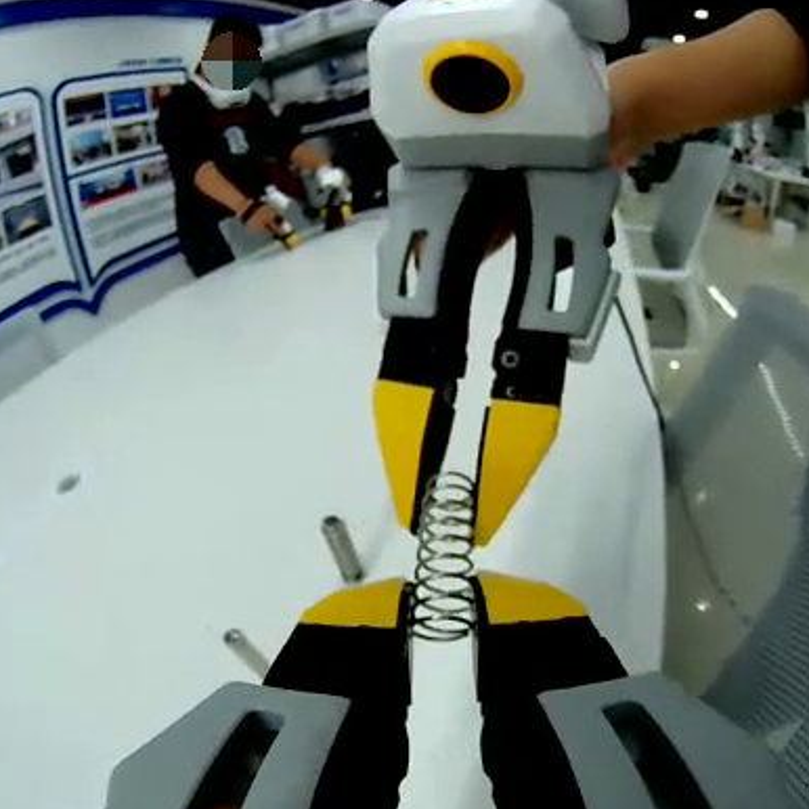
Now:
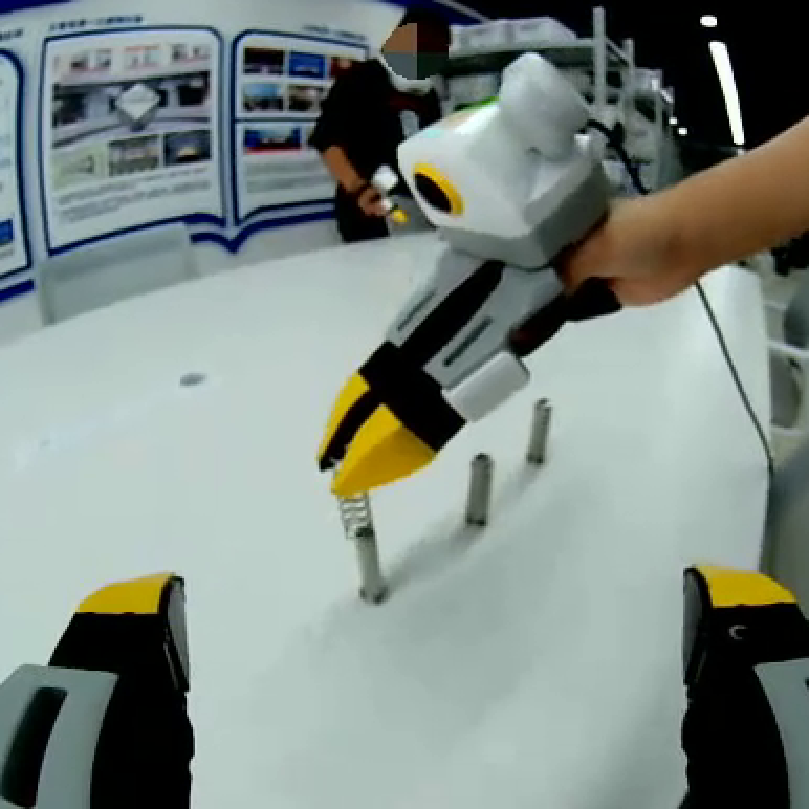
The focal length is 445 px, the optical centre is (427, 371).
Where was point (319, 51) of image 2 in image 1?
[138, 84]
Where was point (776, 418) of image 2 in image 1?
[663, 344]
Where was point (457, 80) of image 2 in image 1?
[282, 79]
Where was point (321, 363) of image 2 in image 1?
[181, 431]
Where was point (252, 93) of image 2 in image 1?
[79, 145]
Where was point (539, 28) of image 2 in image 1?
[353, 10]
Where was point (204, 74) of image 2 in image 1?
[29, 138]
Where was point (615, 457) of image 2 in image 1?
hidden
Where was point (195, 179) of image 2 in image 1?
[41, 249]
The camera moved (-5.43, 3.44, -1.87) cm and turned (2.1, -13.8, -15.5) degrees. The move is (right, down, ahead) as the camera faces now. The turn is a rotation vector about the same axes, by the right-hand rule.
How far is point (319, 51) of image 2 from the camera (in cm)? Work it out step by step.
Same point in image 1: (138, 84)
Lens distortion: too large to triangulate
Estimated depth ≈ 209.1 cm
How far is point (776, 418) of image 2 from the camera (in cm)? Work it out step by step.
Same point in image 1: (663, 344)
Lens distortion: too large to triangulate
Estimated depth ≈ 89.0 cm
